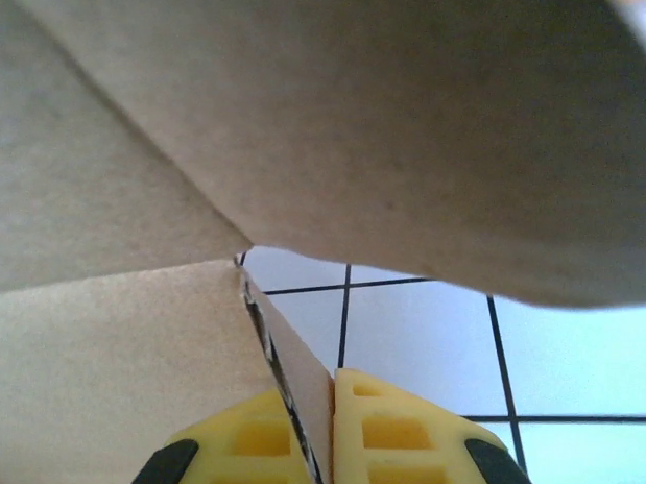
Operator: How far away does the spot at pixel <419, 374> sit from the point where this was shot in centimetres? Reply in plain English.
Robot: It's roughly 25.3 cm from the lens.
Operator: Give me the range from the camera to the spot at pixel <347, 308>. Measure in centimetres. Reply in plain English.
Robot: 30.2 cm or so.
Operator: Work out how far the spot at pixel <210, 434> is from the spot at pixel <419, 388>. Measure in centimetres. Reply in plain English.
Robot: approx 20.5 cm
